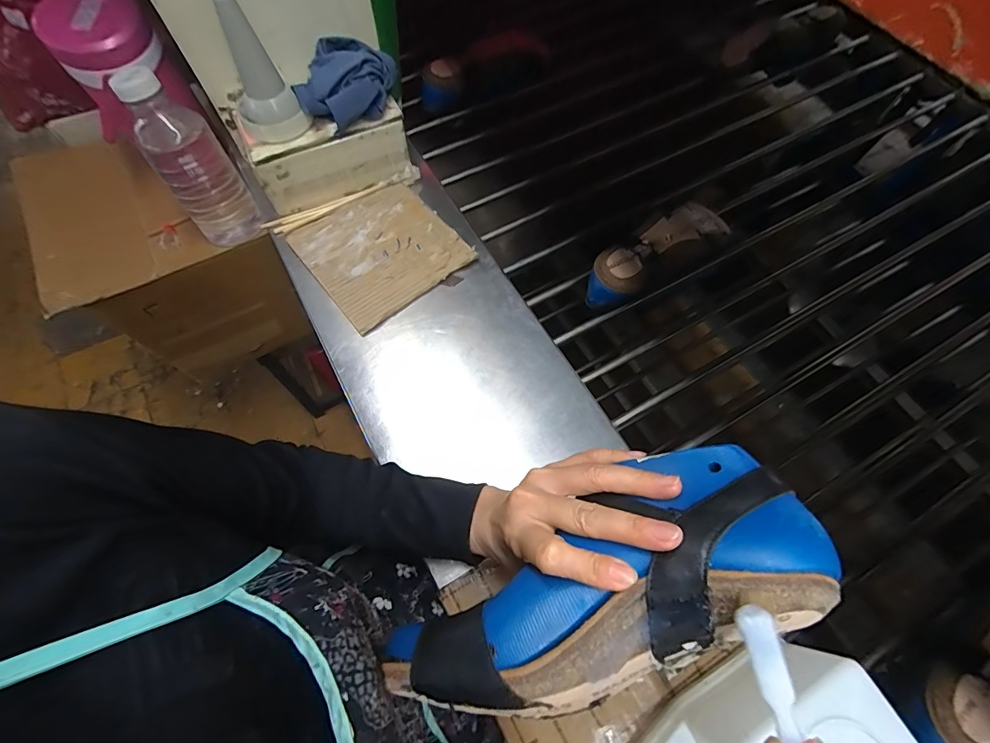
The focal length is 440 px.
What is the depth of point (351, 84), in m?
0.51
